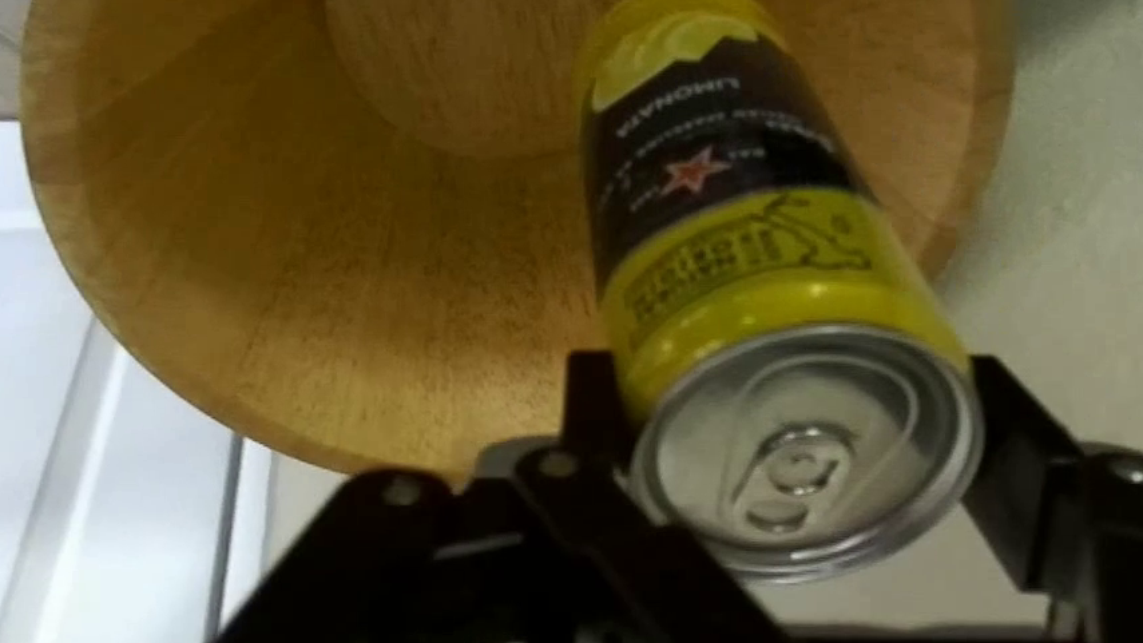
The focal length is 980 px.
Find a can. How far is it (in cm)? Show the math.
Position in the image: (738, 182)
Edge pixels: (599, 310), (902, 244)
Size in pixels = √((902 − 599)² + (310 − 244)²) = 310 px
True size ≈ 4.9 cm
Distance from the camera = focal length × true size / size in pixels = 980 × 4.9 / 310 = 15.5 cm
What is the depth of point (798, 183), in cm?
15.5
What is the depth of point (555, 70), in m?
0.448
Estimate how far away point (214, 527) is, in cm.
85.7
